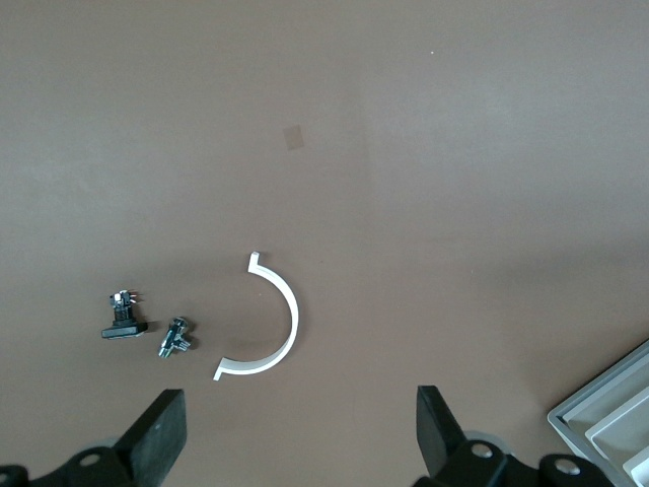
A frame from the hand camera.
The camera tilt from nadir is 9 deg.
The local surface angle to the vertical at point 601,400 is 32 deg.
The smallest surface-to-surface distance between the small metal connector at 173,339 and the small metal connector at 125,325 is 2.7 centimetres.
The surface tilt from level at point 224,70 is 0 deg.
